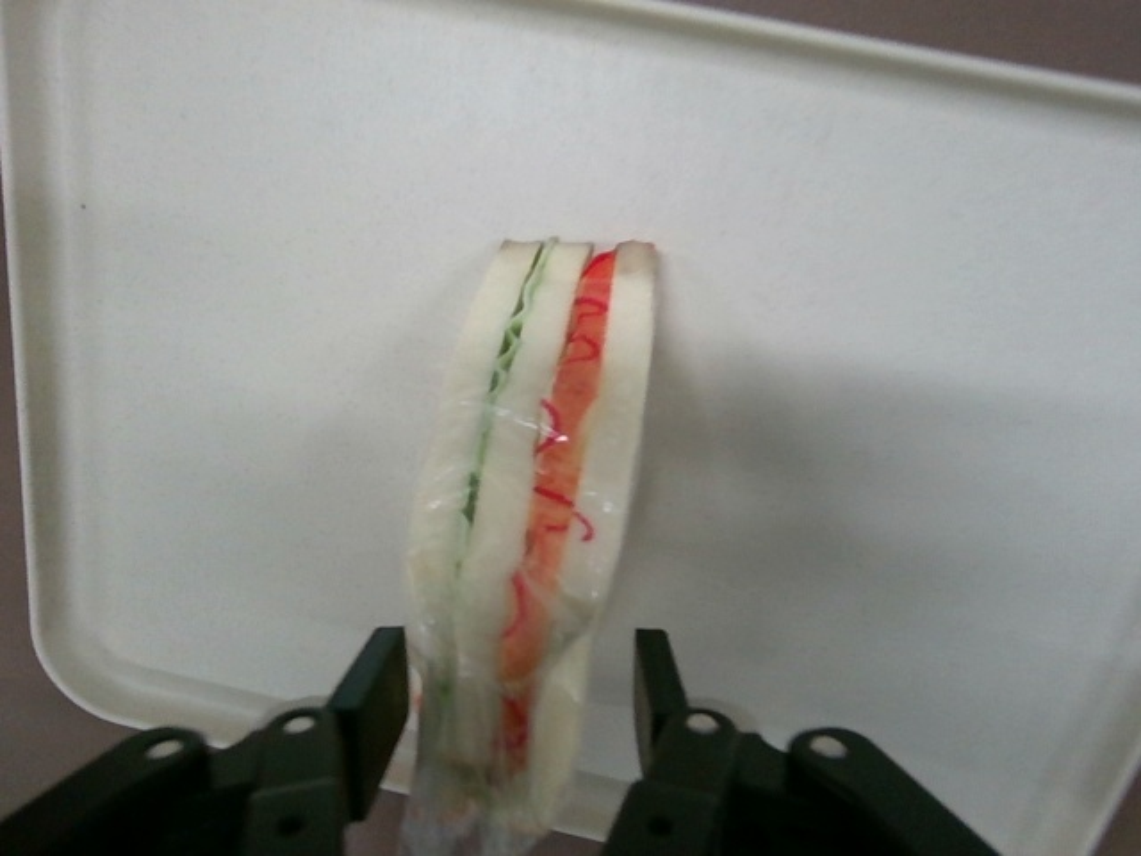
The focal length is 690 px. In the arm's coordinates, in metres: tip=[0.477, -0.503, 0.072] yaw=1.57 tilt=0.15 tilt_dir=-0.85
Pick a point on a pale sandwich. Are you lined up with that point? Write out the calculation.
Pale sandwich: at (528, 535)
Going straight down, the gripper lands at: (524, 658)
Offset right in the image ≈ 0.004 m
Offset up in the image ≈ 0.035 m
Image right, in the arm's axes = (cos(yaw), sin(yaw)) = (cos(1.57), sin(1.57)) = (0.001, 1.000)
Image up, in the arm's axes = (-sin(yaw), cos(yaw)) = (-1.000, 0.001)
Move = offset right × image right + offset up × image up = 0.004 × (0.001, 1.000) + 0.035 × (-1.000, 0.001) = (-0.035, 0.004) m
New position = tip + move = (0.477, -0.503) + (-0.035, 0.004) = (0.442, -0.499) m
Distance to move = √((-0.035)² + 0.004²) = 0.035 m
Lined up (within 0.02 m)? 0.035 ≥ 0.02, so no
